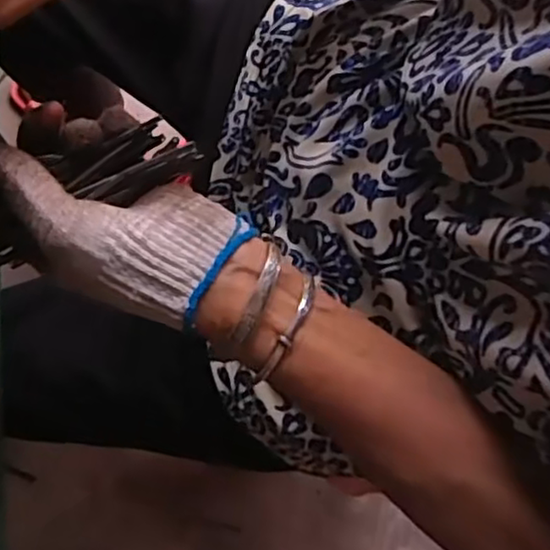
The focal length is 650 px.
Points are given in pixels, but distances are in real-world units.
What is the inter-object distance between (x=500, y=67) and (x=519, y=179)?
0.178 ft

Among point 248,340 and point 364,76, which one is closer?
point 248,340

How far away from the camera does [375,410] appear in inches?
12.45

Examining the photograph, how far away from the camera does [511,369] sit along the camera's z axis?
0.30 m

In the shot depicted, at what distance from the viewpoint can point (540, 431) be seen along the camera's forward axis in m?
0.32

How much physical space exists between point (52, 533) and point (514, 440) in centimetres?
79.8

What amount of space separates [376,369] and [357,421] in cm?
2.4

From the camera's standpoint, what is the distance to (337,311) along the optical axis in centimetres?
31.9

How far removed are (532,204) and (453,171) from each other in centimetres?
3.4

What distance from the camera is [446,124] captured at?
0.977 feet

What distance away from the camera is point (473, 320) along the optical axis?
321 mm

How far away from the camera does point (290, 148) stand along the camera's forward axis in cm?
41.1

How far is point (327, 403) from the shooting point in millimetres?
310

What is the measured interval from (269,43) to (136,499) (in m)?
0.74

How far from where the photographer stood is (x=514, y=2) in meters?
0.28

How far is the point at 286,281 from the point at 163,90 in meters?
0.28

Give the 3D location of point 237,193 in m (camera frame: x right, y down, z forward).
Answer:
(-0.028, -0.060, 0.472)

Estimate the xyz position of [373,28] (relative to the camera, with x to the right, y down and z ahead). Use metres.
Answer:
(0.061, -0.155, 0.407)

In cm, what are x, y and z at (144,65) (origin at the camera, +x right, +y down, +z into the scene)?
(-10.7, -17.2, 51.2)
